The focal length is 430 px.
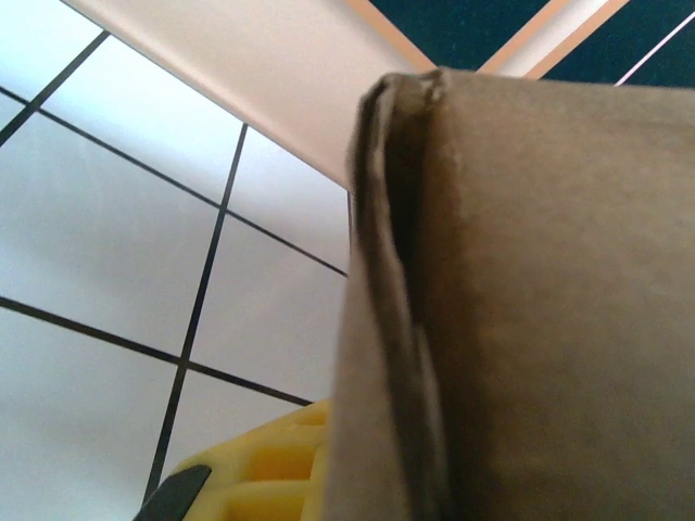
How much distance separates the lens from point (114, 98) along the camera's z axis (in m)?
0.24

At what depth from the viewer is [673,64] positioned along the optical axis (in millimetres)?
331

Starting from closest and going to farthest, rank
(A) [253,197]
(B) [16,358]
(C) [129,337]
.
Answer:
1. (B) [16,358]
2. (C) [129,337]
3. (A) [253,197]

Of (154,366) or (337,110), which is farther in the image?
(337,110)

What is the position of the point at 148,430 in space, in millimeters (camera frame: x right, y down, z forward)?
(-72, 61, 156)

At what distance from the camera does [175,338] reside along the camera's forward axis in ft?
0.60

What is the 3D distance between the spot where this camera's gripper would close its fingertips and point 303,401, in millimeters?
123

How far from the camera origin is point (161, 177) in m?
0.23

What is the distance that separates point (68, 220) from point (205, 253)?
62 millimetres

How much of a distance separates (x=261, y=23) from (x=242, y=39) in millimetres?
18

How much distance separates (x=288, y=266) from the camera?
0.26 meters

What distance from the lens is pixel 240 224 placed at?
0.25 metres

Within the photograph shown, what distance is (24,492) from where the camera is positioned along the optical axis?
0.12 metres

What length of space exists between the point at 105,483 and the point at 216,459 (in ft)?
0.33

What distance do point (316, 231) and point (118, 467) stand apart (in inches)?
7.41

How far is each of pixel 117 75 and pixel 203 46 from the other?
78 mm

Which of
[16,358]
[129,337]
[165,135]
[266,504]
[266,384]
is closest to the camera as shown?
[266,504]

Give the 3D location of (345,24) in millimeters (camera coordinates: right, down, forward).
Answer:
(0, -169, 303)

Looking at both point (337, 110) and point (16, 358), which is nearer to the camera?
point (16, 358)

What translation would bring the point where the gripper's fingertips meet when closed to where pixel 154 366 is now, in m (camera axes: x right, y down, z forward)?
(-0.077, 0.007, 0.077)

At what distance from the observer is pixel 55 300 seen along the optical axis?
15.9 centimetres

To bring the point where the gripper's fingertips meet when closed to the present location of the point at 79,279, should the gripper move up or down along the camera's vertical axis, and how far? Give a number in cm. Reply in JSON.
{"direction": "up", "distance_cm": 2.8}

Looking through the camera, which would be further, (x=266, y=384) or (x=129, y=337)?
(x=266, y=384)

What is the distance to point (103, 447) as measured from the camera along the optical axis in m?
0.14

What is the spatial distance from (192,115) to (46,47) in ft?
0.27

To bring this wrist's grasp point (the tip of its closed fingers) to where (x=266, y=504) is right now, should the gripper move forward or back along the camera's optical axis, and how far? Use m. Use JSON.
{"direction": "back", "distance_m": 0.035}

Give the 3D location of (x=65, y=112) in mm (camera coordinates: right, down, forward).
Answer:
(-139, -75, 211)
